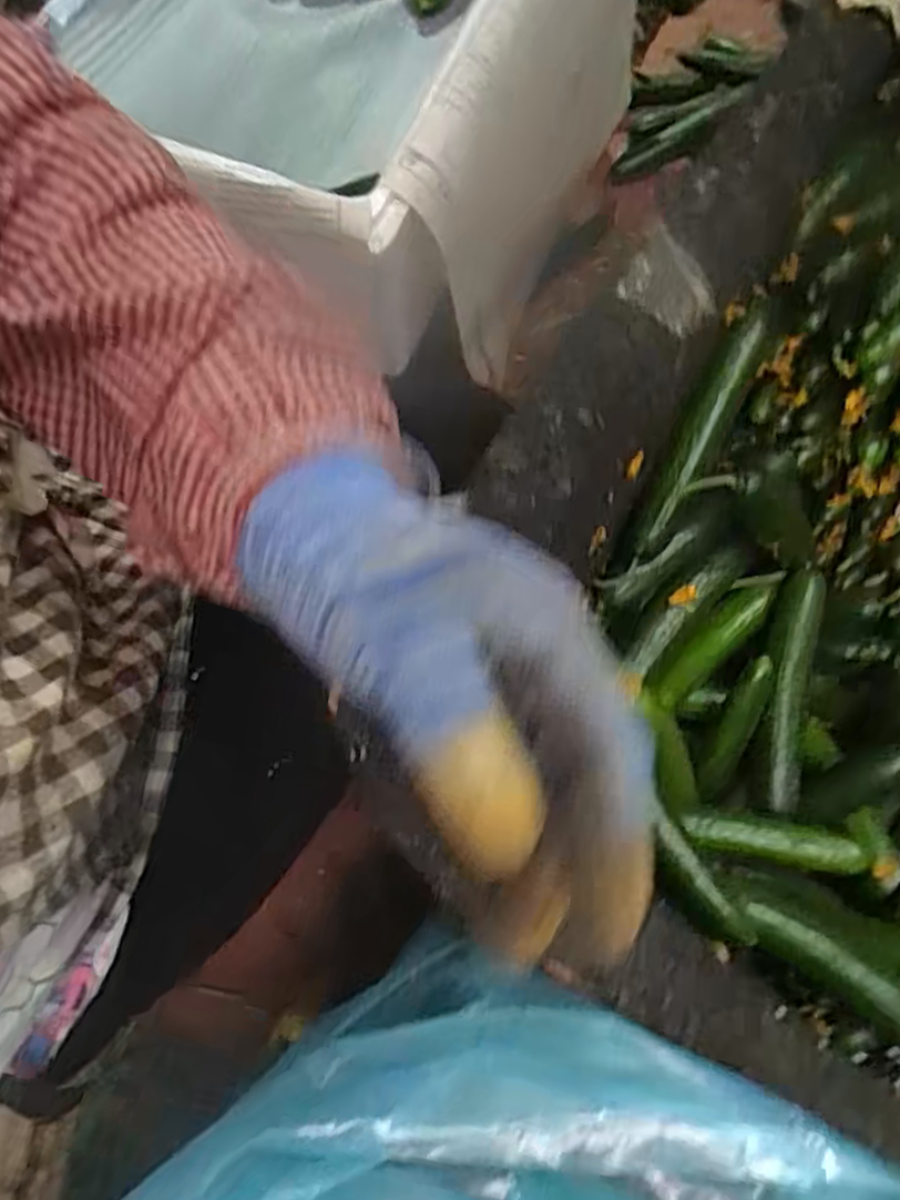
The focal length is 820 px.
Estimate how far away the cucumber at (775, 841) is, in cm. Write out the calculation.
Endpoints: (681, 820), (867, 860)
Real span: about 13.2 cm
Apparent span = sqrt((867 - 681)^2 + (860 - 820)^2) = 190 px
Distance = focal length * real span / apparent span = 820 * 13.2 / 190 = 57.0 cm
